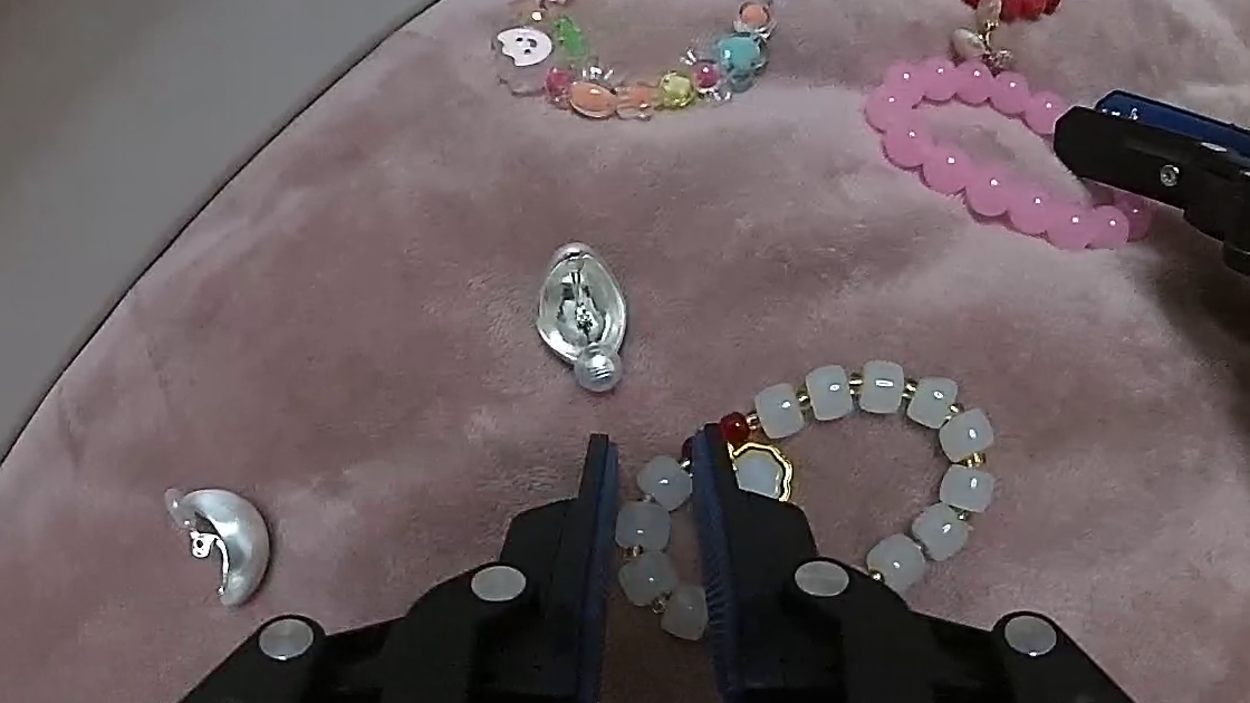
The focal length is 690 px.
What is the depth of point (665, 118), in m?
0.162
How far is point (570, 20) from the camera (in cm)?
17.7
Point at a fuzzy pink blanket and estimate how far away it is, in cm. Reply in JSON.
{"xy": [329, 349], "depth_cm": 14.1}
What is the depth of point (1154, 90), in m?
0.164
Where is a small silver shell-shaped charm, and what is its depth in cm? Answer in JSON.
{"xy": [583, 314], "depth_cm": 14.0}
